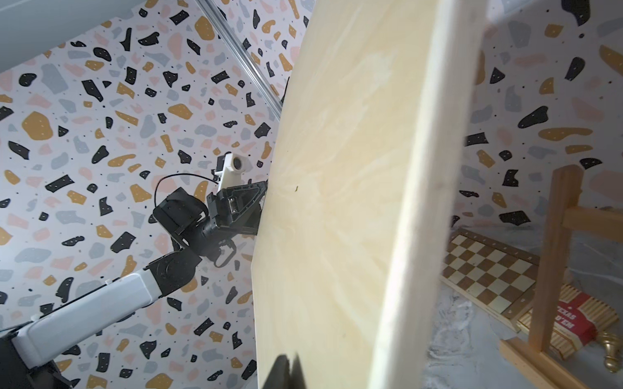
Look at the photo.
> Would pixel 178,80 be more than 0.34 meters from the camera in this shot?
Yes
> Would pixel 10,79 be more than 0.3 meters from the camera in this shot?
Yes
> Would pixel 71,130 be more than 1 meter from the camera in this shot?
No
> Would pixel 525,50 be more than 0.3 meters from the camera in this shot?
Yes
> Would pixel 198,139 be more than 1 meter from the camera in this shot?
No
